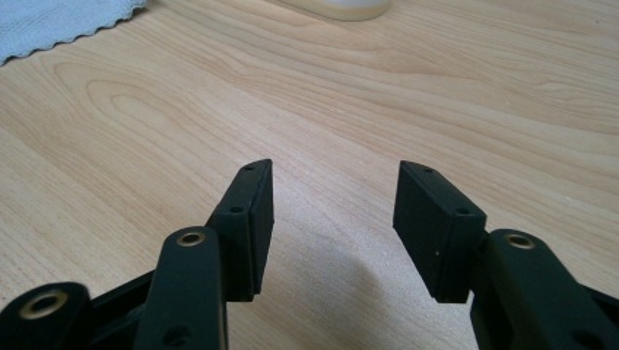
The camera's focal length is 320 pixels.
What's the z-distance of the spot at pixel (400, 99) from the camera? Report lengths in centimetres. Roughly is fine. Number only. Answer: 18
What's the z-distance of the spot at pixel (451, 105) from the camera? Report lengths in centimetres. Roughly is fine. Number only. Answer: 18
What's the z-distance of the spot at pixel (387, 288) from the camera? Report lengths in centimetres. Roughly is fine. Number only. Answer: 12
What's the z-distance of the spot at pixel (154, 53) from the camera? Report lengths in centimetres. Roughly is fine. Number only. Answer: 20
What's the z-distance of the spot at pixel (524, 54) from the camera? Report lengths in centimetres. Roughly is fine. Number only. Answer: 21
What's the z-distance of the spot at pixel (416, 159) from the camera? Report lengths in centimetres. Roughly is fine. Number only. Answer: 16
